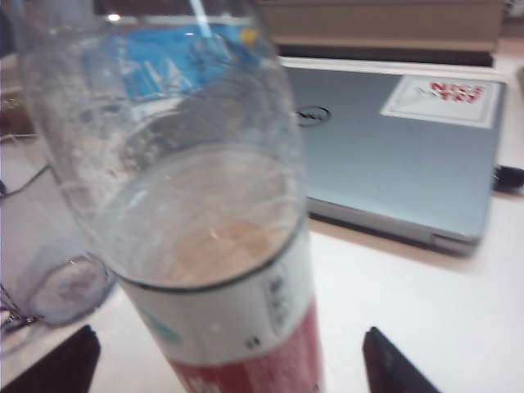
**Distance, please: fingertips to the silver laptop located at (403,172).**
22.0 cm.

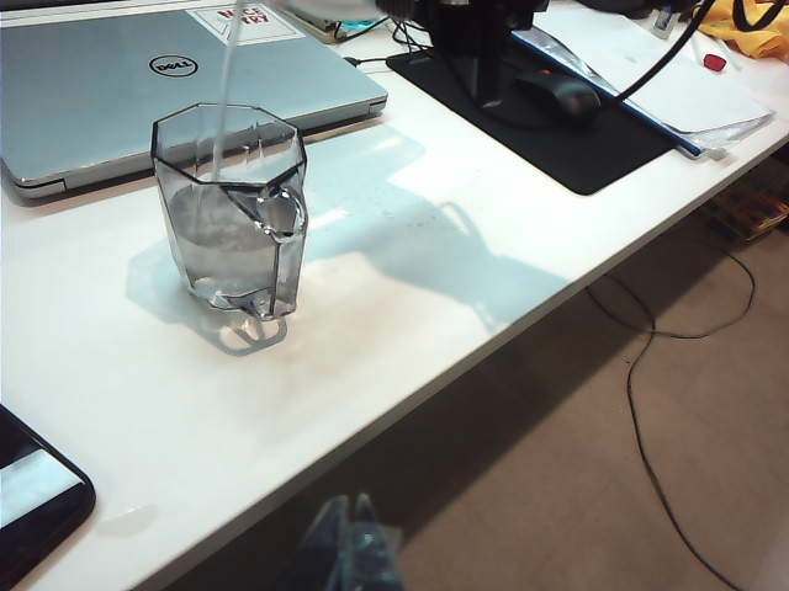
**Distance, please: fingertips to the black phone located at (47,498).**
21.9 cm.

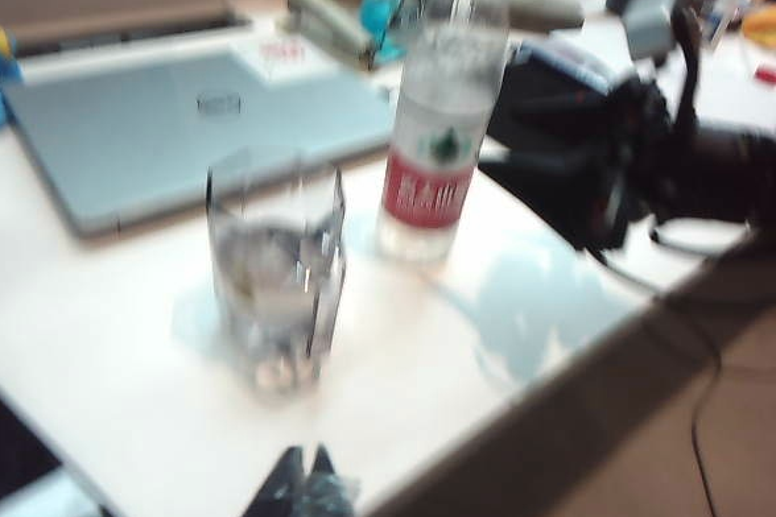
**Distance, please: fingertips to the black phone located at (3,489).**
26.6 cm.

